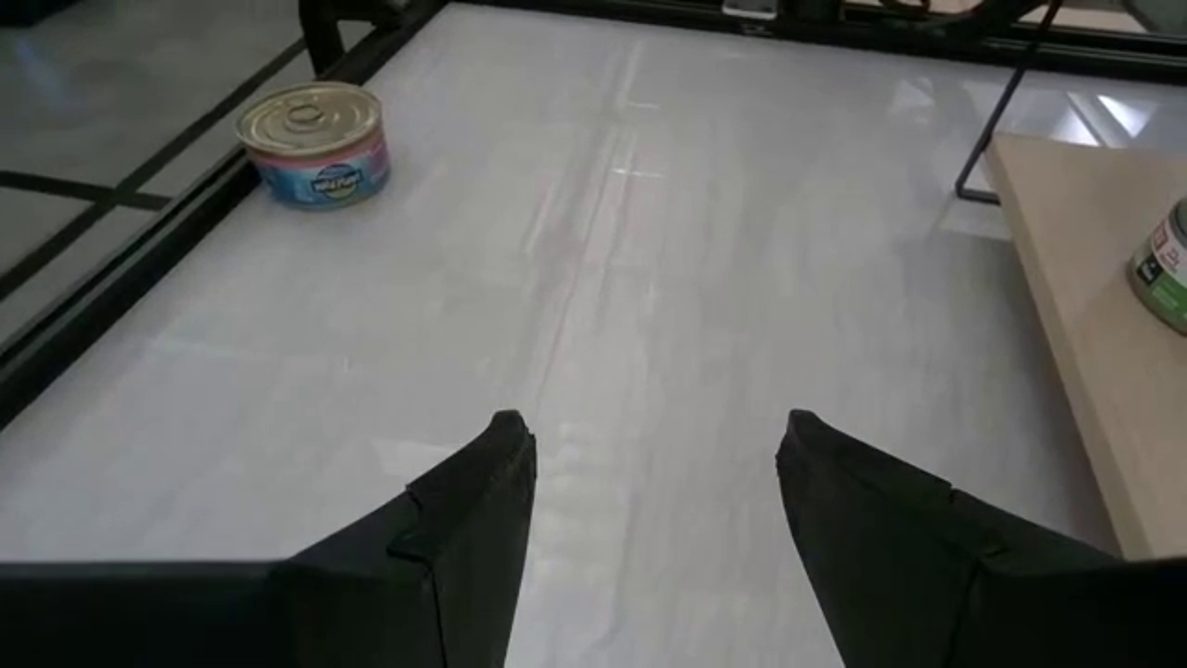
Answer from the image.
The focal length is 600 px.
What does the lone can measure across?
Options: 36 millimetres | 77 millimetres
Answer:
77 millimetres
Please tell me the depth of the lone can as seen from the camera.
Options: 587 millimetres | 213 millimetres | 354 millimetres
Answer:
354 millimetres
